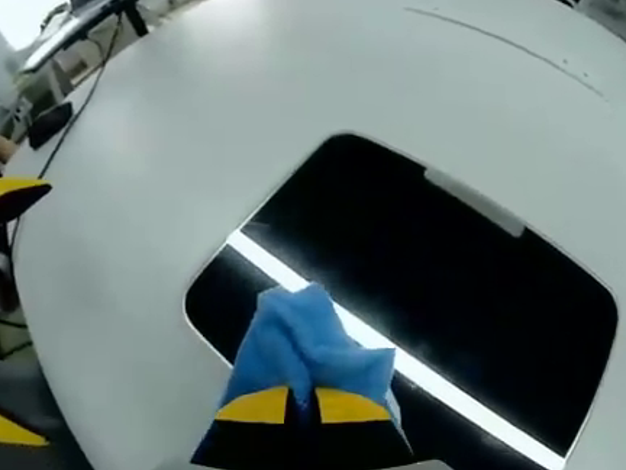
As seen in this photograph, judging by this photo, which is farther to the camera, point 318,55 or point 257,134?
point 318,55

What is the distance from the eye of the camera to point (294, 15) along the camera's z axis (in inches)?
14.13

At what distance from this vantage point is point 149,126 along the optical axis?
26.5cm

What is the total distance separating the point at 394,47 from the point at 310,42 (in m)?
0.094

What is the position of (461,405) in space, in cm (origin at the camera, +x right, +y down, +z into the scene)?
(7.2, 7.9, 11.6)

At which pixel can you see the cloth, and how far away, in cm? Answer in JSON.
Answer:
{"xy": [309, 345], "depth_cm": 11.7}

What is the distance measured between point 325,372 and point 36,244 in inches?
12.15

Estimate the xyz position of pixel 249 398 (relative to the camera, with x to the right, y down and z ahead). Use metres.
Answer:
(-0.022, 0.058, 0.096)

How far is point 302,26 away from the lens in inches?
13.01

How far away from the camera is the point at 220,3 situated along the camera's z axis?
0.471m

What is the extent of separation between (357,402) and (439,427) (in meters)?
0.057

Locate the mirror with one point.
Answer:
(447, 287)

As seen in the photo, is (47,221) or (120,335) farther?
(47,221)

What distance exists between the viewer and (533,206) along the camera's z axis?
167 millimetres

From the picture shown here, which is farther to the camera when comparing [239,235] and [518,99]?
[518,99]

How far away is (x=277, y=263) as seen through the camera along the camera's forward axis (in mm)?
166

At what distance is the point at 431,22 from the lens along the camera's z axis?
0.310 metres

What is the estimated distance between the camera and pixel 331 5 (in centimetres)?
36.8

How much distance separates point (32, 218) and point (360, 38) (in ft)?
1.409
